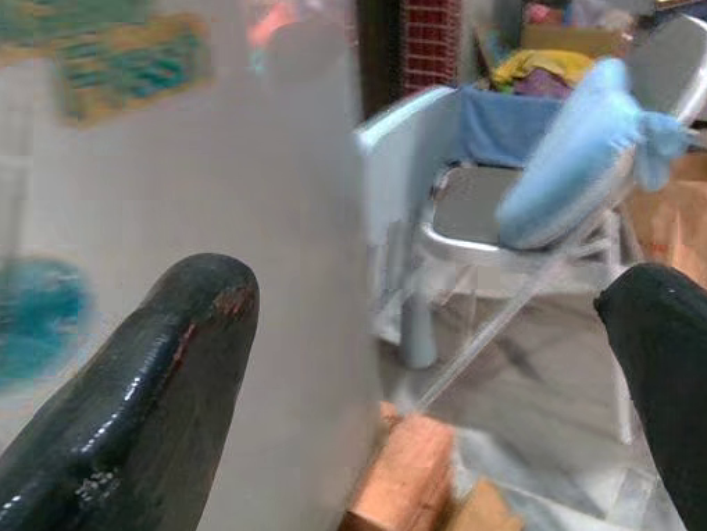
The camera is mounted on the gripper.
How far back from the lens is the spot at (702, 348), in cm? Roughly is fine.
7 cm
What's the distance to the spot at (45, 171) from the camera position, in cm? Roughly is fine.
30 cm
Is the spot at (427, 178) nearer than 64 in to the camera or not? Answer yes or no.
yes
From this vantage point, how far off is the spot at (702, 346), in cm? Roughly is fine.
7 cm
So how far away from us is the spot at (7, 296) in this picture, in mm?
294 mm
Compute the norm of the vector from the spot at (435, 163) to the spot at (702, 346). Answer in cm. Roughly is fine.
101 cm
